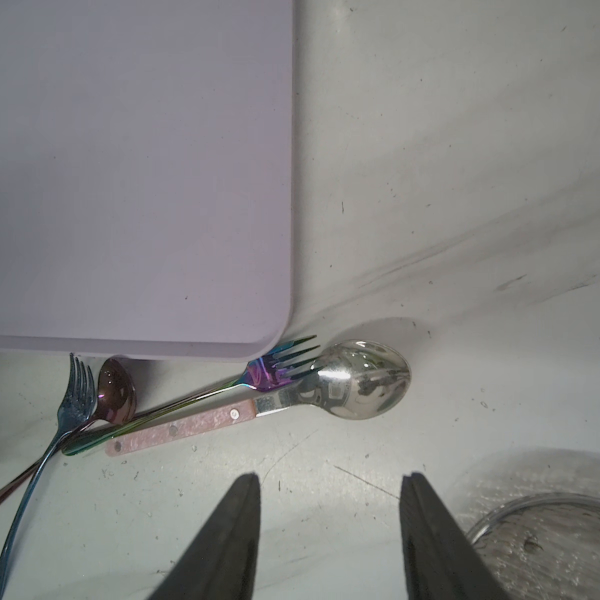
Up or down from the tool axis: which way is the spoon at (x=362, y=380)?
down
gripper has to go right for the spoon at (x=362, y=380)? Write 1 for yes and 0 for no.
1
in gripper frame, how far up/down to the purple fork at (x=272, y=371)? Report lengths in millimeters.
39 down
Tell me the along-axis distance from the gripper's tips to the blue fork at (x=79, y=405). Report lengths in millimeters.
113
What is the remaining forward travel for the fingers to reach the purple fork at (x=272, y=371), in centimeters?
10.2
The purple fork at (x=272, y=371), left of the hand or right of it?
left
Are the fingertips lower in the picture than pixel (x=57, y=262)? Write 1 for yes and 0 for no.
1
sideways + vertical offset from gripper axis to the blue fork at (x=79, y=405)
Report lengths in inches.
7.0 left, 3.0 down
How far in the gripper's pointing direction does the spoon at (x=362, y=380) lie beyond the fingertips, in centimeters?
7.5
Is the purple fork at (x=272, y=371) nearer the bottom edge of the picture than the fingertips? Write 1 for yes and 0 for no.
0
